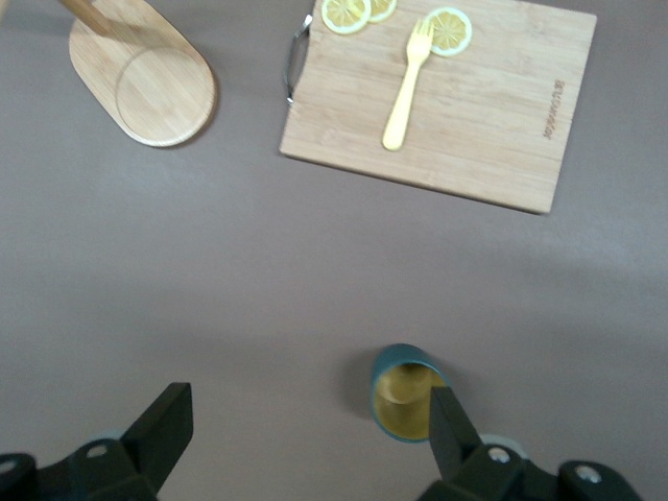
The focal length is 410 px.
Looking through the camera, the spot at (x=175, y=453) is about 14 centimetres away.
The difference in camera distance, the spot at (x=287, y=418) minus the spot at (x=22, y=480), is 41 centimetres.
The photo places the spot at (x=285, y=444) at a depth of 50 centimetres.
